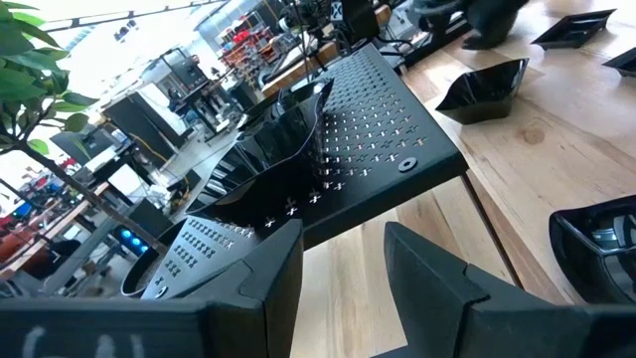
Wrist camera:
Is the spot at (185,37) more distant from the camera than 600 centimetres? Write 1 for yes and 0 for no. 0
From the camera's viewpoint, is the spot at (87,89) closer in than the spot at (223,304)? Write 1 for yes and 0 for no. 0
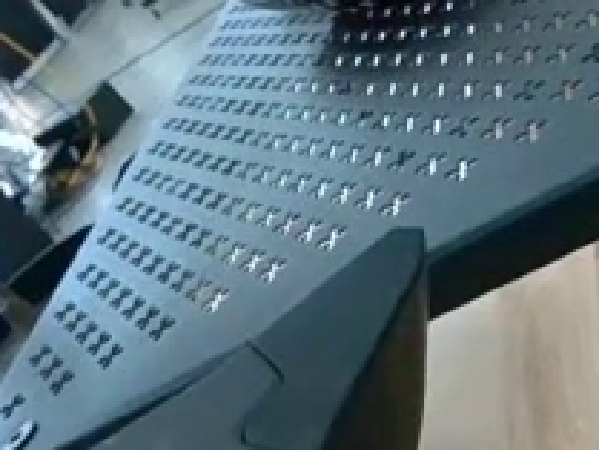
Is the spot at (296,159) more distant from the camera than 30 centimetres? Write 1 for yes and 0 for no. 0
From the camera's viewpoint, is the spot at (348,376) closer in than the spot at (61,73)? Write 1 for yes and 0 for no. 1
